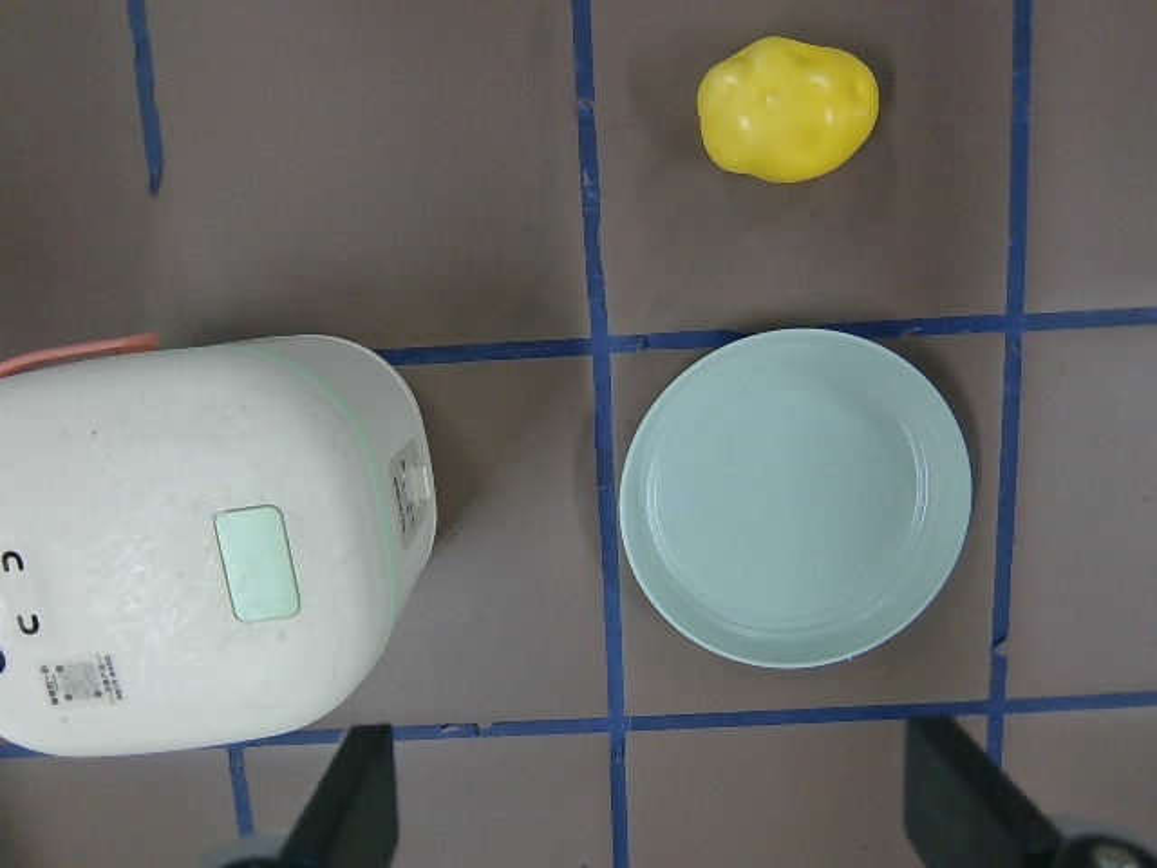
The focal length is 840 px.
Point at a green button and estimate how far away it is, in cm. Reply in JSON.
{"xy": [250, 534], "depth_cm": 31.8}
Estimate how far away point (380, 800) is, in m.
0.14
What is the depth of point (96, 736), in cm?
33.6
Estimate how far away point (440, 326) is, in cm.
48.9
